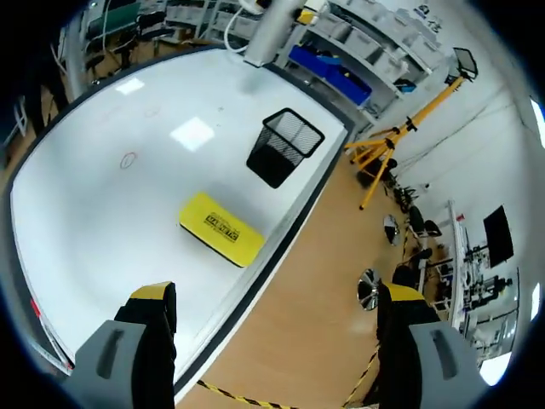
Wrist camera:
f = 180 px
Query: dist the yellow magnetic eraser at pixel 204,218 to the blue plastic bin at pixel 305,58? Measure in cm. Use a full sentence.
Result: The blue plastic bin at pixel 305,58 lies at a distance from the yellow magnetic eraser at pixel 204,218 of about 176.1 cm.
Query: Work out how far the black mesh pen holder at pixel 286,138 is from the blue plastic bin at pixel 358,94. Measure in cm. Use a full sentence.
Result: The estimated distance from the blue plastic bin at pixel 358,94 to the black mesh pen holder at pixel 286,138 is 154.0 cm.
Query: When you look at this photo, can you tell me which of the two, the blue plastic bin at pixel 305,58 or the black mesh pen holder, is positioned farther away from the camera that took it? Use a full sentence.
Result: Comparing the black mesh pen holder and the blue plastic bin at pixel 305,58, the more distant object is the blue plastic bin.
